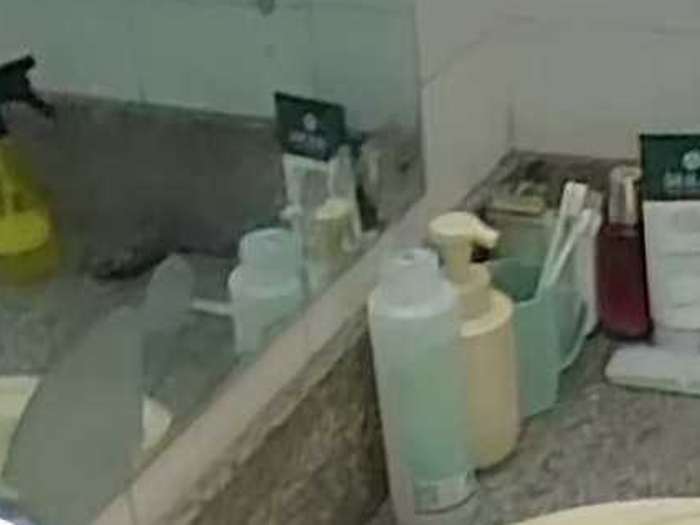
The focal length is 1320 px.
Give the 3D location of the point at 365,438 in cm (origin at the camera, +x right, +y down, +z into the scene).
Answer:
(1.1, 12.3, 91.8)

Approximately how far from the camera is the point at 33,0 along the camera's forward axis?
1.17 meters

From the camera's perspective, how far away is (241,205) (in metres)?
1.33

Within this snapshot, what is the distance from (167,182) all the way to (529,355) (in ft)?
1.48

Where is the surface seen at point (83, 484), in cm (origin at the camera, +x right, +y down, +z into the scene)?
(-16.6, 13.9, 84.0)

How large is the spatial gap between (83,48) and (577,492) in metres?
0.60

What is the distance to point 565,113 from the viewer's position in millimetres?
1111

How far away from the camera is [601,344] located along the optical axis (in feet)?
3.71

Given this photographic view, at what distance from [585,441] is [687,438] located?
0.261ft

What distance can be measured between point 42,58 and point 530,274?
491 mm

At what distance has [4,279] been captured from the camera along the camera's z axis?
1300 millimetres

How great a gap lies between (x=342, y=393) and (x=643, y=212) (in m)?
0.34

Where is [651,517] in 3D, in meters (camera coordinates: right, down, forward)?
(0.209, 0.177, 0.895)

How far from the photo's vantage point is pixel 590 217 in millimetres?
1001

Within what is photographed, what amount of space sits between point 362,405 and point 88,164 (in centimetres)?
50.6

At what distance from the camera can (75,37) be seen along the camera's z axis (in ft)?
3.96

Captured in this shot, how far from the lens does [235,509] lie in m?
0.79

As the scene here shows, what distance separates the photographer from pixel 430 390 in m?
0.89
